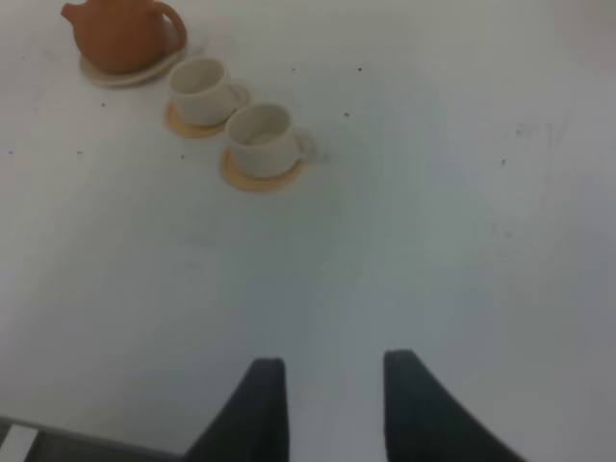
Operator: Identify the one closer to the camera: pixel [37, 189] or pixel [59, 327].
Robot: pixel [59, 327]
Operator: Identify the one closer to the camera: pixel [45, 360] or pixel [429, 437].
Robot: pixel [429, 437]
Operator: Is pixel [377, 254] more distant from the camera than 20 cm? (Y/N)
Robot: Y
